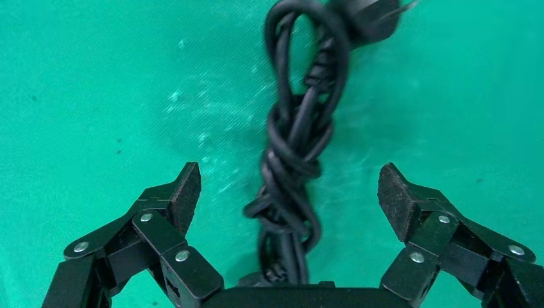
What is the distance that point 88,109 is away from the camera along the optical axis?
18.4 centimetres

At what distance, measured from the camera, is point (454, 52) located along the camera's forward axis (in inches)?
6.48

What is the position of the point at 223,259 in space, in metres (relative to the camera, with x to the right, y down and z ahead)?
(-0.038, 0.079, 0.216)

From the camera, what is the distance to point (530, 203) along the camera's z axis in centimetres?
19.3

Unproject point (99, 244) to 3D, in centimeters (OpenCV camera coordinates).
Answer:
(-5.9, 2.9, 9.4)

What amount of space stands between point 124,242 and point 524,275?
0.422 ft

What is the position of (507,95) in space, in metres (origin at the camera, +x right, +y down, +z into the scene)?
(0.145, -0.038, 0.171)

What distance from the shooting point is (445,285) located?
0.710ft

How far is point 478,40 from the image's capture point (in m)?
0.162

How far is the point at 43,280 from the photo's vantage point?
0.228 m

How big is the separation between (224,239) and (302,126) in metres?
0.111

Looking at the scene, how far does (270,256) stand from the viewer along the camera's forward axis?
203mm

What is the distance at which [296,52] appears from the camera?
168 millimetres

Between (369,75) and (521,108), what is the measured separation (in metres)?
0.099

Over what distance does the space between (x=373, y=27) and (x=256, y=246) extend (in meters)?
0.163

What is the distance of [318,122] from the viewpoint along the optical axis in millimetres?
156

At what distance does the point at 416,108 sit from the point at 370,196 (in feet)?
0.213

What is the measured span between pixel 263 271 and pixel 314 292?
0.467ft
